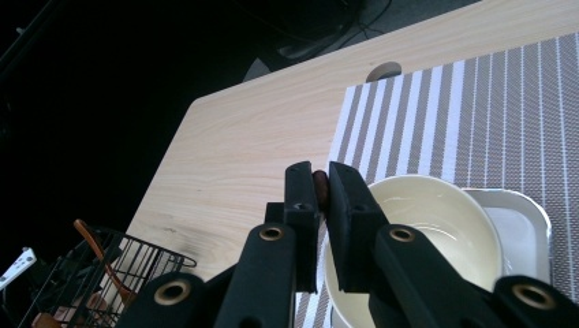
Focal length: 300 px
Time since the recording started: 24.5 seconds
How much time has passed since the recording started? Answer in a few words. 24.5 seconds
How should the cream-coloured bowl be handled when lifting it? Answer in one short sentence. Grip it firmly by the rim and keep it level.
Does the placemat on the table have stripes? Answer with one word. Yes
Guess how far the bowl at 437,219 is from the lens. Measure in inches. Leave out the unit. 9.4
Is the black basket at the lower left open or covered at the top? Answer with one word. Open
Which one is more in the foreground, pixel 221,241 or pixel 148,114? pixel 221,241
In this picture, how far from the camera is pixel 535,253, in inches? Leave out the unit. 8.3
